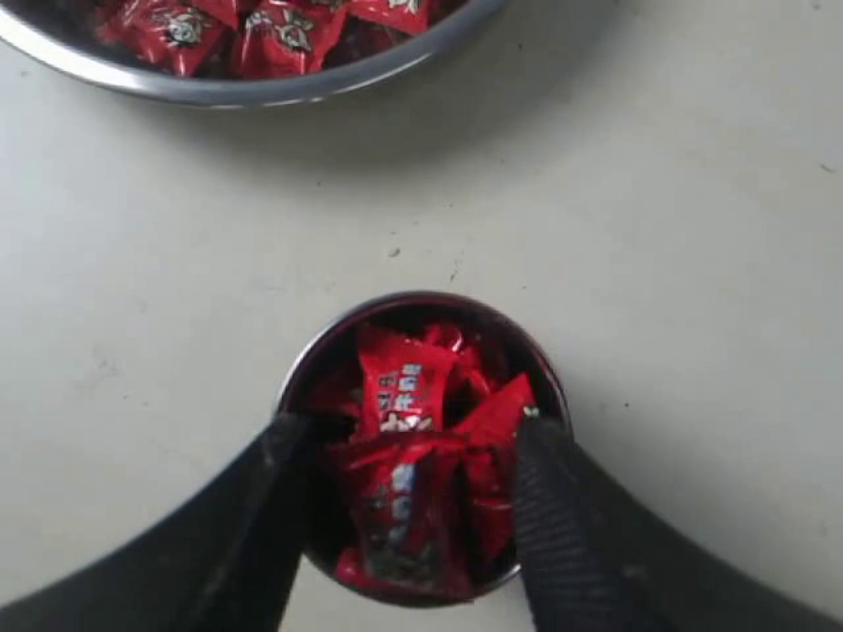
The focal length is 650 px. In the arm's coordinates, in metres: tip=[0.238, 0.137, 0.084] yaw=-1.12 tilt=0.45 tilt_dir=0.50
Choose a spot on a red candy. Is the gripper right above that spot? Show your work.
Red candy: pixel (285, 40)
Spot straight below the gripper: (418, 408)
Offset right in the image ≈ -0.044 m
Offset up in the image ≈ 0.117 m
Image right, in the arm's axes = (cos(yaw), sin(yaw)) = (cos(-1.12), sin(-1.12)) = (0.436, -0.900)
Image up, in the arm's axes = (-sin(yaw), cos(yaw)) = (0.900, 0.436)
Move = offset right · image right + offset up · image up = -0.044 · (0.436, -0.900) + 0.117 · (0.900, 0.436) = (0.086, 0.091) m
Goal = tip + move = (0.238, 0.137) + (0.086, 0.091) = (0.324, 0.228) m
Distance to move = √(0.086² + 0.091²) = 0.125 m
Lined up (within 0.02 m)? 0.125 ≥ 0.02, so no
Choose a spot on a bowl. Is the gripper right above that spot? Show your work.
Bowl: pixel (40, 29)
Spot straight below the gripper: (418, 408)
Offset right in the image ≈ -0.109 m
Offset up in the image ≈ 0.110 m
Image right, in the arm's axes = (cos(yaw), sin(yaw)) = (cos(-1.12), sin(-1.12)) = (0.436, -0.900)
Image up, in the arm's axes = (-sin(yaw), cos(yaw)) = (0.900, 0.436)
Move = offset right · image right + offset up · image up = -0.109 · (0.436, -0.900) + 0.110 · (0.900, 0.436) = (0.051, 0.146) m
Goal = tip + move = (0.238, 0.137) + (0.051, 0.146) = (0.289, 0.283) m
Distance to move = √(0.051² + 0.146²) = 0.155 m
Lined up (within 0.02 m)? 0.155 ≥ 0.02, so no
